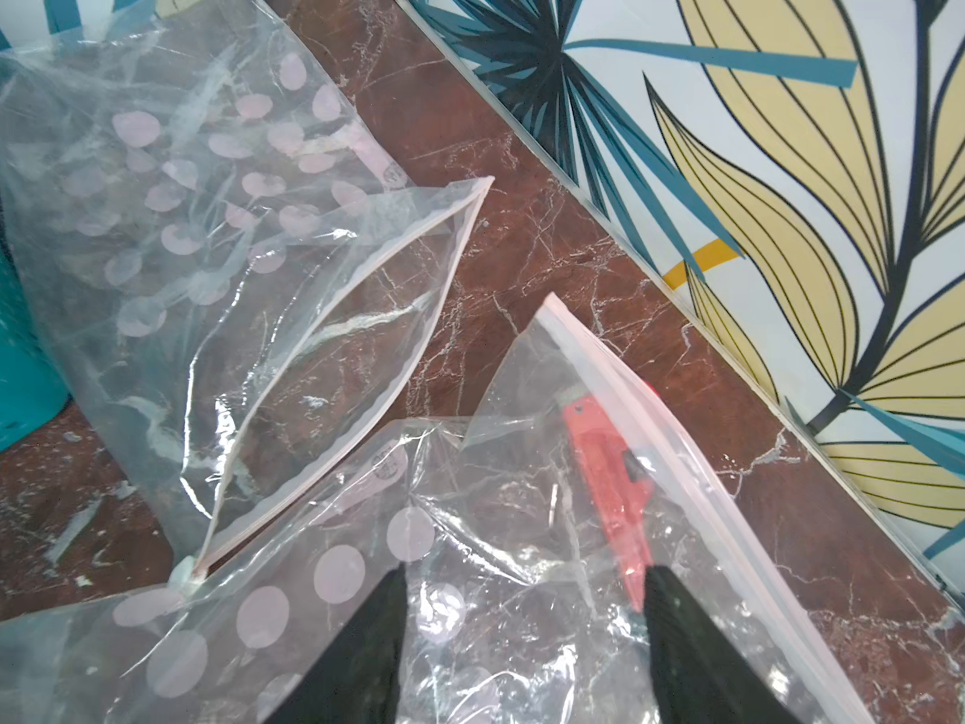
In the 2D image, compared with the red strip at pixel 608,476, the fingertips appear lower.
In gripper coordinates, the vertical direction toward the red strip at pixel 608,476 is down.
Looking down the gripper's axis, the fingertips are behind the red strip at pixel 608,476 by 0.116m.
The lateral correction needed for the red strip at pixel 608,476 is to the right.
